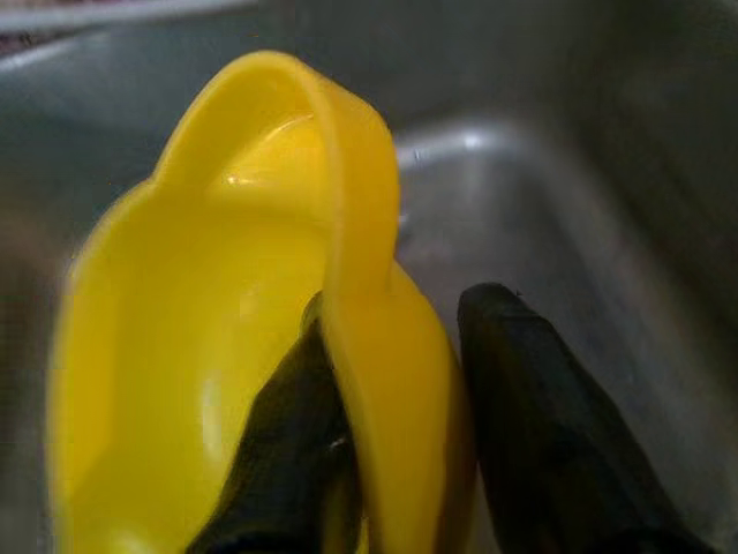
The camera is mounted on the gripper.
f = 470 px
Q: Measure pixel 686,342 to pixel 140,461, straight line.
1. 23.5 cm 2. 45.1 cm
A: 1
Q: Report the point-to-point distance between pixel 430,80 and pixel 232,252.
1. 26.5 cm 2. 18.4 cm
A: 2
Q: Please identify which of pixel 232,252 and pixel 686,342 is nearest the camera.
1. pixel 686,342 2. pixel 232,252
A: 2
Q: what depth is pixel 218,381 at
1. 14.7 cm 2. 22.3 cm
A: 1
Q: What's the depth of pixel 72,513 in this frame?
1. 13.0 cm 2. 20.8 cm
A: 1
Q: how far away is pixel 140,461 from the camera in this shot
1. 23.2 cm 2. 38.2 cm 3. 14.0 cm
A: 3
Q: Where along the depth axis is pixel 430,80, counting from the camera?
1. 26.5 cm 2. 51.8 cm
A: 1
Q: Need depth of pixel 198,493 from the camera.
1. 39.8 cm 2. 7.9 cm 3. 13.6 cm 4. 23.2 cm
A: 3
